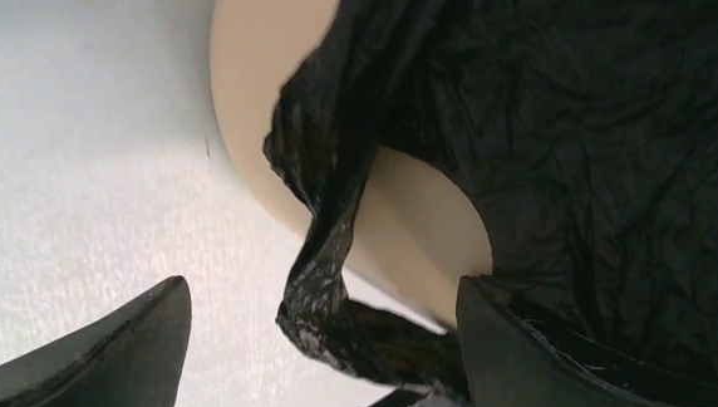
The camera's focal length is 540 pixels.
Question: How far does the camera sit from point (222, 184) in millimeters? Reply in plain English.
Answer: In this image, the depth of point (222, 184) is roughly 267 millimetres.

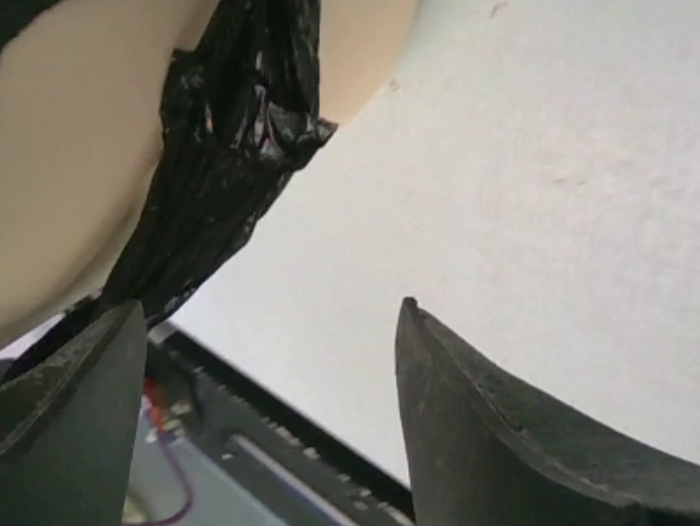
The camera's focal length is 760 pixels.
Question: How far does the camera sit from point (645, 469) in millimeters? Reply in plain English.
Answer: In this image, the depth of point (645, 469) is roughly 73 millimetres.

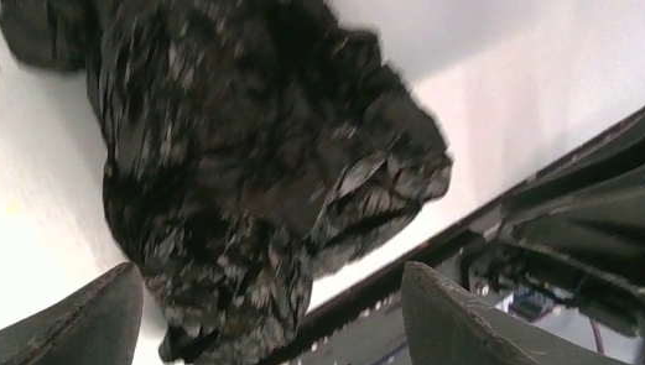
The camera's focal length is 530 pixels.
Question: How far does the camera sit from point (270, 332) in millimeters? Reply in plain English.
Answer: In this image, the depth of point (270, 332) is roughly 314 millimetres.

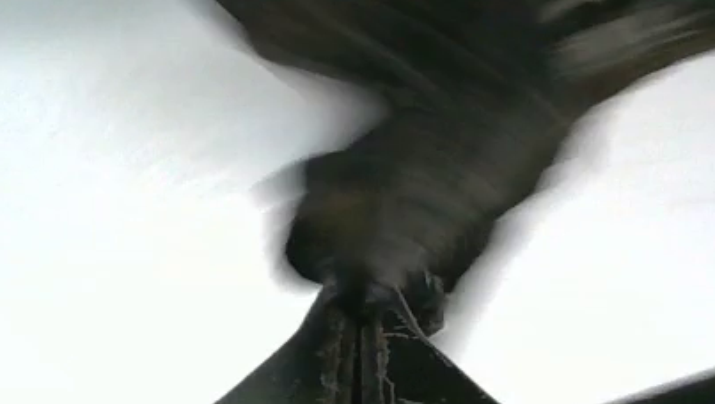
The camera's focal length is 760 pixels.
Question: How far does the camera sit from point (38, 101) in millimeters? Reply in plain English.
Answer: In this image, the depth of point (38, 101) is roughly 200 millimetres.

